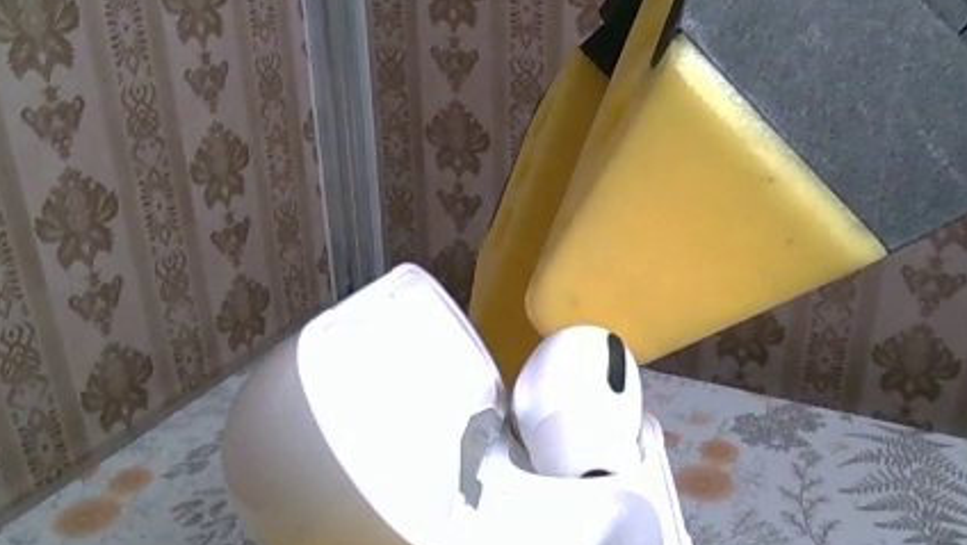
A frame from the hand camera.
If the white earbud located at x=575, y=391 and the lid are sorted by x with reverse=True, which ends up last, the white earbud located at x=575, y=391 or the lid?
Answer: the lid
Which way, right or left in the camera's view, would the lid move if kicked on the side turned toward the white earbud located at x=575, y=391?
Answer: left
